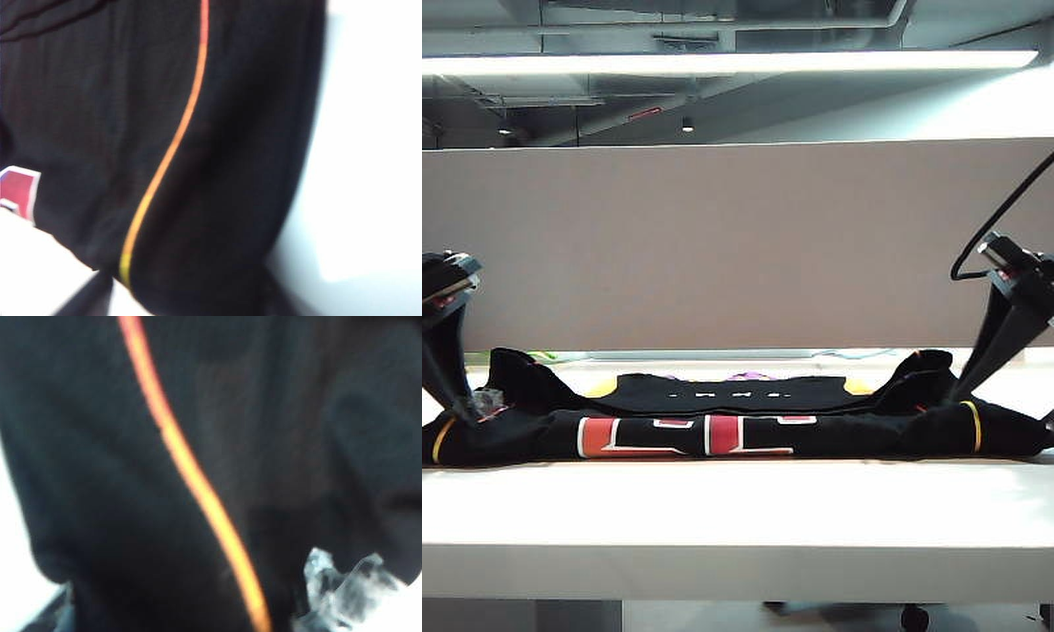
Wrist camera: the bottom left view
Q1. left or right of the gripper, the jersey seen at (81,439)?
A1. left

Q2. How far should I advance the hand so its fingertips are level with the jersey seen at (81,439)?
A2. 2 cm

